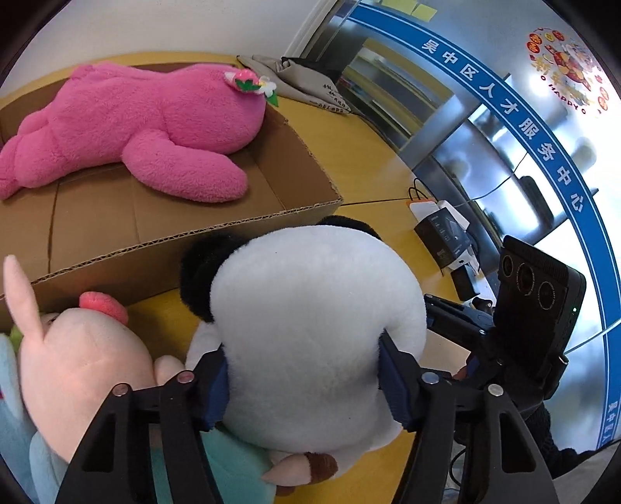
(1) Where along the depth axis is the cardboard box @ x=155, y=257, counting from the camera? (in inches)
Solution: Looks like 5 inches.
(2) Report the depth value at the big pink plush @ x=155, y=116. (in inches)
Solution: Somewhere near 7 inches.
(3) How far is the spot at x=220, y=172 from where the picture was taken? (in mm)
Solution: Looks like 216 millimeters.
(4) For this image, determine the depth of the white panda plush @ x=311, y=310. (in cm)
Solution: Maybe 10 centimeters.
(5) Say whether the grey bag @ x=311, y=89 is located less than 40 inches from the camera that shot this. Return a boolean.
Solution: True
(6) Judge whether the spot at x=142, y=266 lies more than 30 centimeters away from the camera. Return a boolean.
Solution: False
